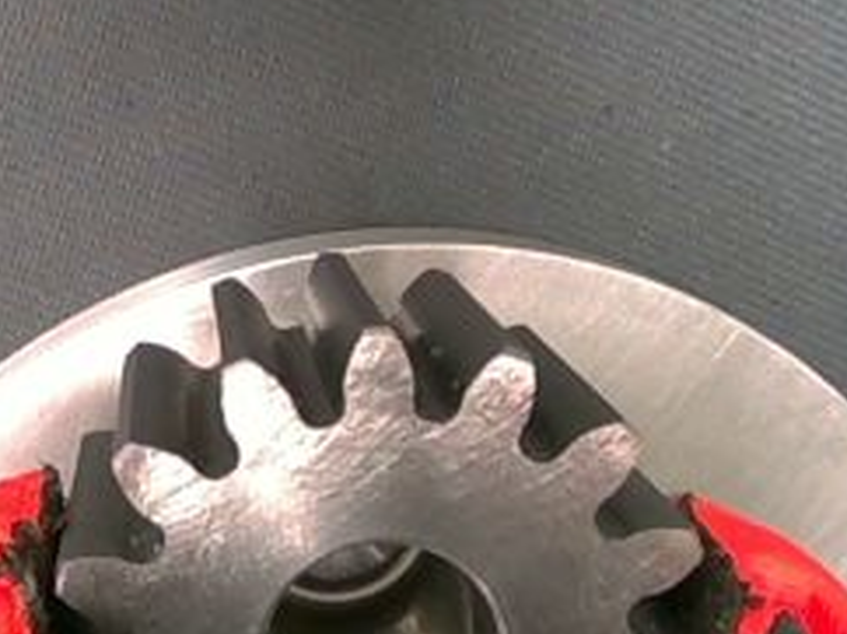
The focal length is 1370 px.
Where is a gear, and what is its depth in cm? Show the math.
Position in the image: (411, 541)
Edge pixels: (60, 596), (651, 613)
Size in the image = √((651 - 60)² + (613 - 596)²) = 591 px
Real size ≈ 3.7 cm
Depth = focal length · real size / size in the image = 1370 · 3.7 / 591 = 8.6 cm
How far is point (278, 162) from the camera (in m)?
0.132
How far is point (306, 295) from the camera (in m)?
0.114
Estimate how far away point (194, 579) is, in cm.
8.3
